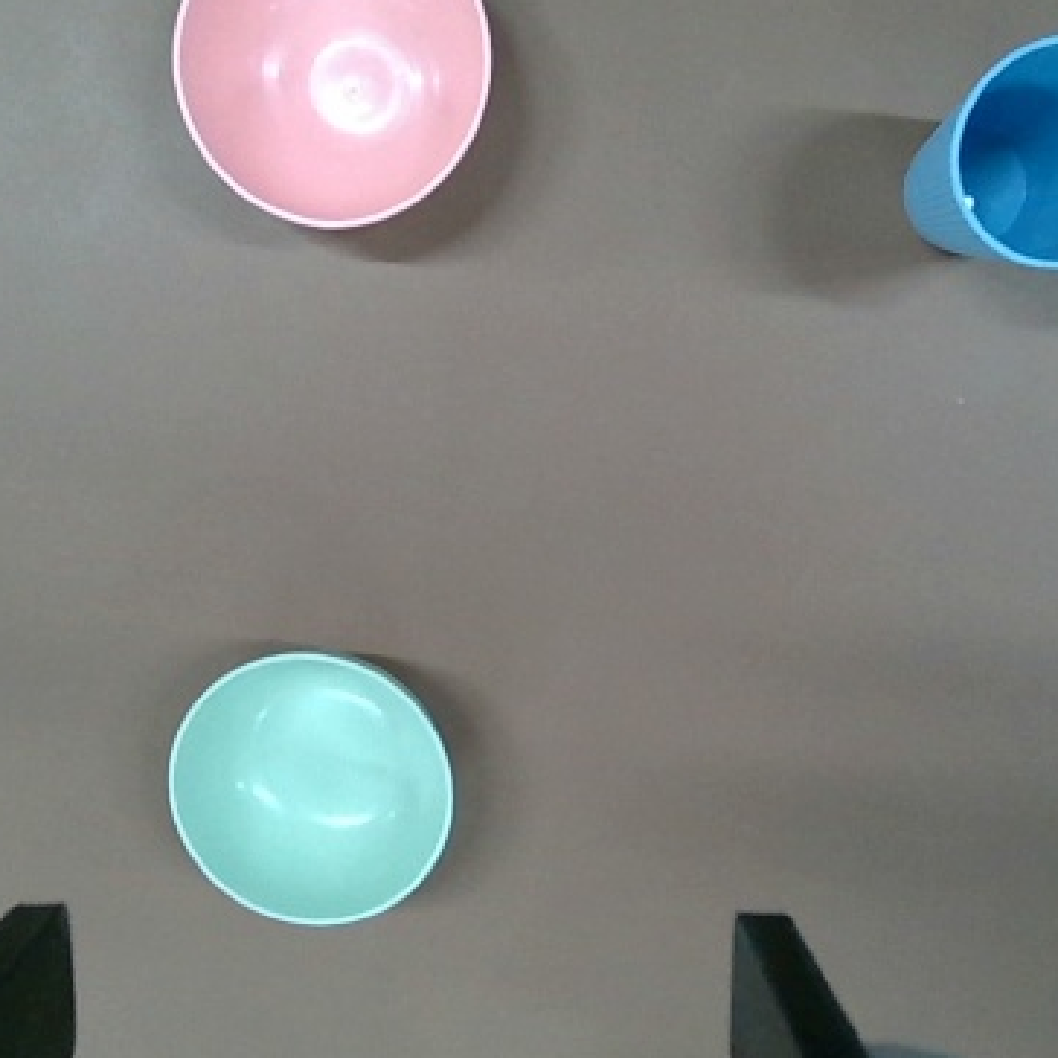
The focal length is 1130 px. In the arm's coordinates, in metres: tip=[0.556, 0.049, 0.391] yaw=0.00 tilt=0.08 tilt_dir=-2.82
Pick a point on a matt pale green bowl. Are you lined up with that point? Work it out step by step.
Matt pale green bowl: at (309, 762)
Going straight down, the gripper lands at: (517, 536)
Error right in the image ≈ -0.107 m
Error up in the image ≈ -0.116 m
Image right, in the arm's axes = (cos(yaw), sin(yaw)) = (cos(0.00), sin(0.00)) = (1.000, 0.000)
Image up, in the arm's axes = (-sin(yaw), cos(yaw)) = (0.000, 1.000)
Move = error right * image right + error up * image up = -0.107 * (1.000, 0.000) + (-0.116) * (0.000, 1.000) = (-0.107, -0.116) m
Goal = tip + move = (0.556, 0.049) + (-0.107, -0.116) = (0.449, -0.067) m
Length of the move = sqrt((-0.107)^2 + (-0.116)^2) = 0.158 m
Lined up (within 0.02 m)? 0.158 >= 0.02, so no
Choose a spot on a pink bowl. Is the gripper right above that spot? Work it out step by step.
Pink bowl: at (335, 42)
Going straight down, the gripper lands at: (517, 536)
Error right in the image ≈ -0.079 m
Error up in the image ≈ 0.230 m
Image right, in the arm's axes = (cos(yaw), sin(yaw)) = (cos(0.00), sin(0.00)) = (1.000, 0.000)
Image up, in the arm's axes = (-sin(yaw), cos(yaw)) = (0.000, 1.000)
Move = error right * image right + error up * image up = -0.079 * (1.000, 0.000) + 0.230 * (0.000, 1.000) = (-0.079, 0.230) m
Goal = tip + move = (0.556, 0.049) + (-0.079, 0.230) = (0.477, 0.279) m
Length of the move = sqrt((-0.079)^2 + 0.230^2) = 0.243 m
Lined up (within 0.02 m)? 0.243 >= 0.02, so no
